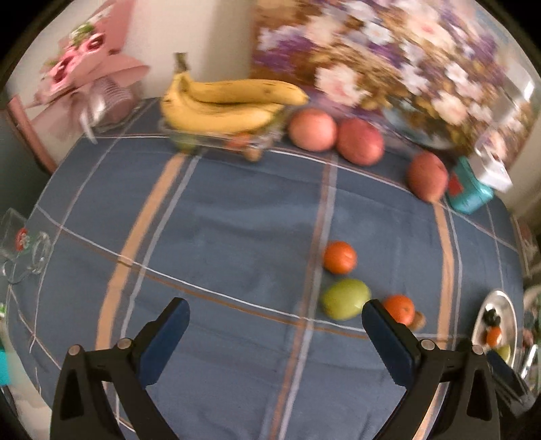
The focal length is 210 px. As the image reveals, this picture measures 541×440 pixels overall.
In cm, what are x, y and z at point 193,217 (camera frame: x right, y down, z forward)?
(-10.0, -2.6, 24.7)

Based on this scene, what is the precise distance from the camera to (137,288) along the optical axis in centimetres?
20.5

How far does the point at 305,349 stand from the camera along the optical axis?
0.630 ft

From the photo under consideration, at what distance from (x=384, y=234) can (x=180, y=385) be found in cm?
30.6

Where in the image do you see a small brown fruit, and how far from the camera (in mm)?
[419, 320], 189 mm

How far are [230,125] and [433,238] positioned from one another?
1.101 ft

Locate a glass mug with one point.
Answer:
[24, 244]

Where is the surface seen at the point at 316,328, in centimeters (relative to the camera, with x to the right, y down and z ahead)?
(4.5, 9.6, 20.2)

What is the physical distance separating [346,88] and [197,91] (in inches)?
9.12

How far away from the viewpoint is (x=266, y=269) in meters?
0.23

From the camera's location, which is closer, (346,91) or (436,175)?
(436,175)

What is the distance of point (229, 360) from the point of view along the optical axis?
7.20 inches

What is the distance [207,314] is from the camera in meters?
0.20

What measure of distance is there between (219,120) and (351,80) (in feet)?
0.72

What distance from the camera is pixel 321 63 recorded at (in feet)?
0.77

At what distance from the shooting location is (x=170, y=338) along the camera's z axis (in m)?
0.08

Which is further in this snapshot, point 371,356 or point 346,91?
point 346,91

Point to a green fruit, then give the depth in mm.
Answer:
[345, 298], 186 mm

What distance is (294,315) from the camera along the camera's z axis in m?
0.21

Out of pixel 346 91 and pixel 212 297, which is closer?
pixel 212 297
